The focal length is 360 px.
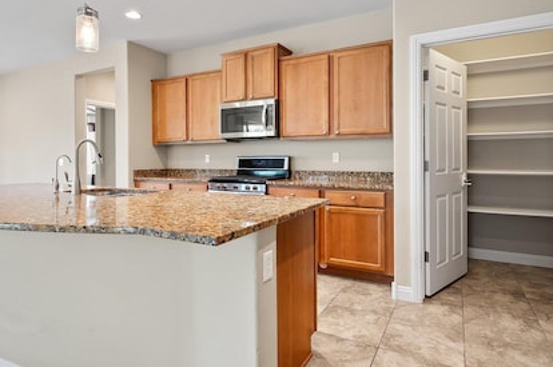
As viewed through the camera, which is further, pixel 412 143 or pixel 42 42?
pixel 42 42

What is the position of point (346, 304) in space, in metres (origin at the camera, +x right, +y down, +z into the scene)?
(0.53, 0.93, 2.88)

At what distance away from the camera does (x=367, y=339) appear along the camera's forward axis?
233 centimetres

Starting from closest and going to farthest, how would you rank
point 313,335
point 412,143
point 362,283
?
point 313,335 < point 412,143 < point 362,283

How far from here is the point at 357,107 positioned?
3615mm

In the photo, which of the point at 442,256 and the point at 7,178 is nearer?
the point at 442,256

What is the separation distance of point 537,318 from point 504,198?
5.15ft

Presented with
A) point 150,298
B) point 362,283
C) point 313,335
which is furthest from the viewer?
point 362,283

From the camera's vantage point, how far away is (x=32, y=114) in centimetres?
568

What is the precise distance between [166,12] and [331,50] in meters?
1.82

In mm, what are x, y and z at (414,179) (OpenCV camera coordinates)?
(1063, -41, 2857)

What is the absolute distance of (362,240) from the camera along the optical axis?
331cm

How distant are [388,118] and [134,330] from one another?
9.32 ft

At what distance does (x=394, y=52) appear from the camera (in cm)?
288

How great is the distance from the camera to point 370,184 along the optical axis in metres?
3.39

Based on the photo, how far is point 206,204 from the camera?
5.90ft

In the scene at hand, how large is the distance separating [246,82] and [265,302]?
321 cm

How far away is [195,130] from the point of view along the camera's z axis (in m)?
4.64

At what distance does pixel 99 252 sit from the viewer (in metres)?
1.57

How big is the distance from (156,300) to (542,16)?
2.91 metres

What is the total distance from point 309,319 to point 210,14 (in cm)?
319

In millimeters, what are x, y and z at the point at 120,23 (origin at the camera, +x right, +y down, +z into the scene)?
(-1786, -1836, 3881)

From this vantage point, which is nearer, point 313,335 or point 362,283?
point 313,335
